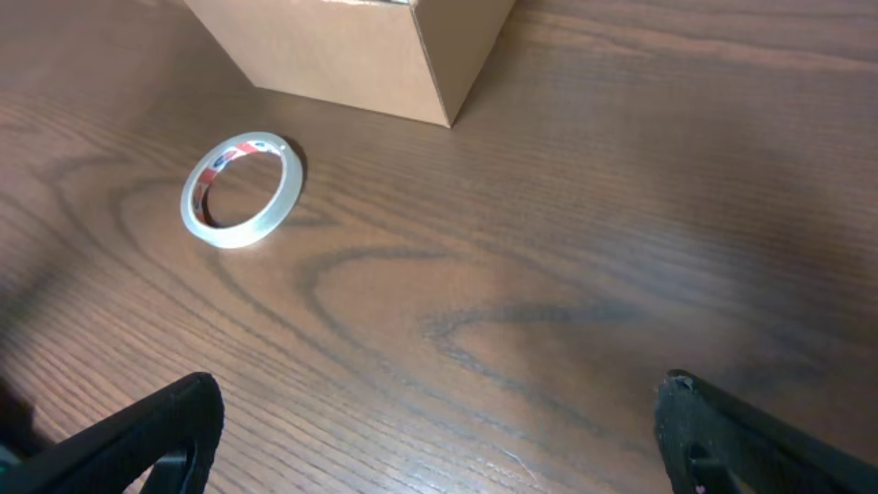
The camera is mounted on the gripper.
Prompt: From the fingertips, how would one move along the gripper's axes to arrive at the box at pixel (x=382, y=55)?
Options: left by 3.4 centimetres / down by 6.4 centimetres / forward by 22.8 centimetres | right by 3.4 centimetres / up by 6.4 centimetres / forward by 22.8 centimetres | left by 3.4 centimetres / up by 6.4 centimetres / forward by 22.8 centimetres | right by 3.4 centimetres / down by 6.4 centimetres / forward by 22.8 centimetres
Response: left by 3.4 centimetres / up by 6.4 centimetres / forward by 22.8 centimetres

